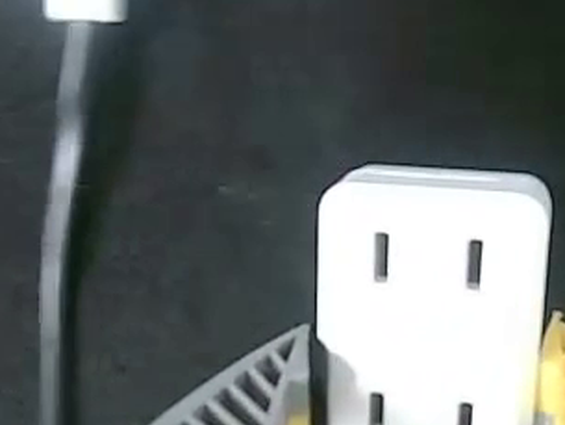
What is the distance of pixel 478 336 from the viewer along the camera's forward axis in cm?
11.3

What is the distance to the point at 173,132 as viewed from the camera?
15.9 centimetres

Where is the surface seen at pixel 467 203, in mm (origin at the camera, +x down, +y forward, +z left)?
(-1, 109, -24)

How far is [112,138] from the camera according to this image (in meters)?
0.16

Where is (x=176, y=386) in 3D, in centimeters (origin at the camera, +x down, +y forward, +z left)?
(3.4, 16.8, 2.1)

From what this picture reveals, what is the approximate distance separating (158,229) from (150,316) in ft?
0.06

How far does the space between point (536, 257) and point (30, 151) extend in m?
0.10

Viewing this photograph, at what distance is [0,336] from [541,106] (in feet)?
0.37

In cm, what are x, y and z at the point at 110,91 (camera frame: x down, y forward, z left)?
(-2.2, 16.1, 3.1)

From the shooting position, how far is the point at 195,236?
16.2cm

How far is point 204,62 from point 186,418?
73 mm

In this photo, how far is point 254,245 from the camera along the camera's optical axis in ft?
0.52

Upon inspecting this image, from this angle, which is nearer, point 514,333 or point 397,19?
point 514,333

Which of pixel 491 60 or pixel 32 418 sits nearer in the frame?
pixel 491 60

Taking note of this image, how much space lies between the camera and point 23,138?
16.6 cm

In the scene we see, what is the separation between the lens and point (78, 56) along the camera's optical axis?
0.16m

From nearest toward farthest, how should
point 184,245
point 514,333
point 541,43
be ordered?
point 514,333 < point 541,43 < point 184,245

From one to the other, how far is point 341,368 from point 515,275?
0.093ft

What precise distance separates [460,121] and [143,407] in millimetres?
84

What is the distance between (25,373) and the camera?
17.6 cm

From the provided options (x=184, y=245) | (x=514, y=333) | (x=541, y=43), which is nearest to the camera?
(x=514, y=333)

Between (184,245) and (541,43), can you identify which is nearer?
(541,43)

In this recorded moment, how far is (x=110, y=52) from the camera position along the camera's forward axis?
159 millimetres
